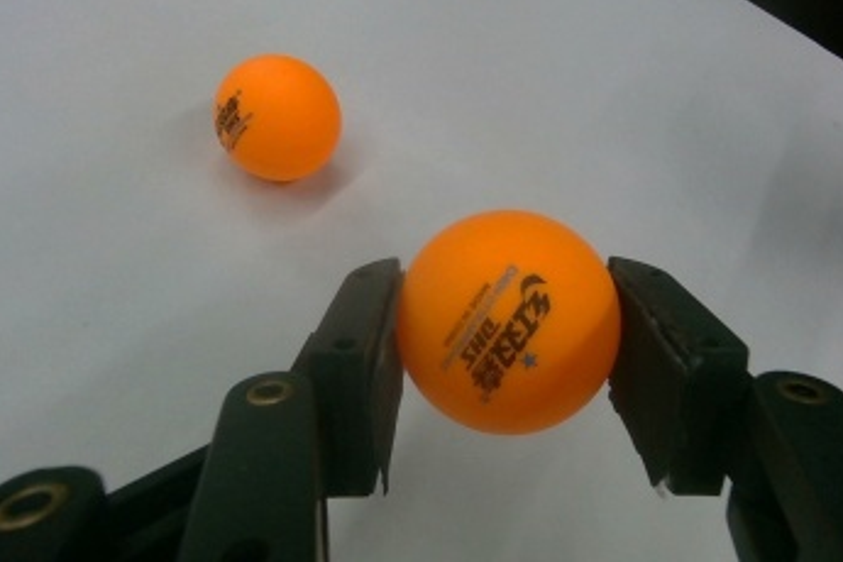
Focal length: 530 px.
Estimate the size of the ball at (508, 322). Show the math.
Real size ≈ 3.3 cm
Edge pixels: (508, 211), (508, 433)
Size in the image = 433 - 211 = 222 px
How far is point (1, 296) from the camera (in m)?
0.141
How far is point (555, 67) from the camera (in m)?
0.267
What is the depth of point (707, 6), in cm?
35.3
